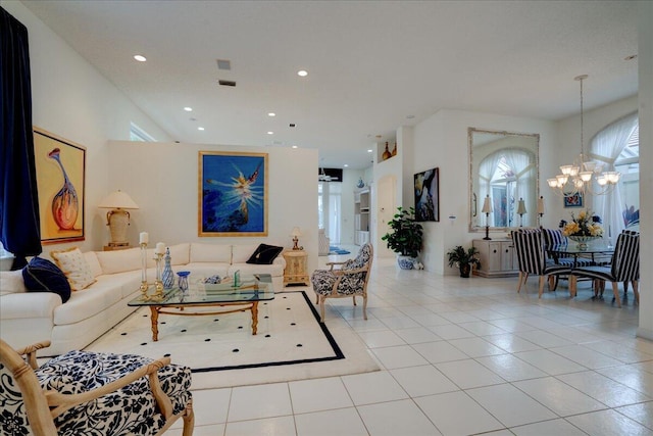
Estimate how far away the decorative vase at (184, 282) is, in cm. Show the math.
Edges: (183, 270), (183, 292)
Physical size ≈ 24.4 cm
Size in pixels = 292 - 270 = 22 px
Focal length ≈ 300 px
Depth = focal length * physical size / size in pixels = 300 * 24.4 / 22 = 332.7 cm
